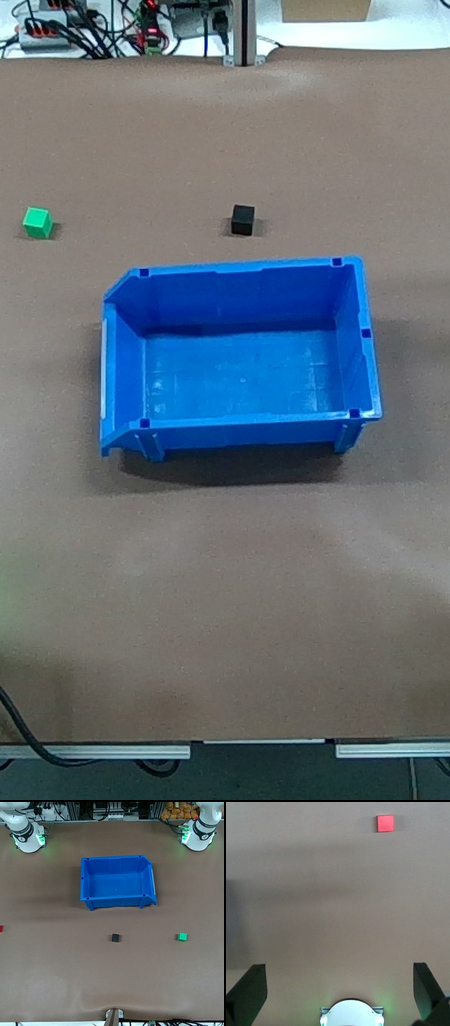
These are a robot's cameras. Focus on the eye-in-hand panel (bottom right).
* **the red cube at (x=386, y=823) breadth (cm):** 3.9
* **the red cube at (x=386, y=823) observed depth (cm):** 55.7
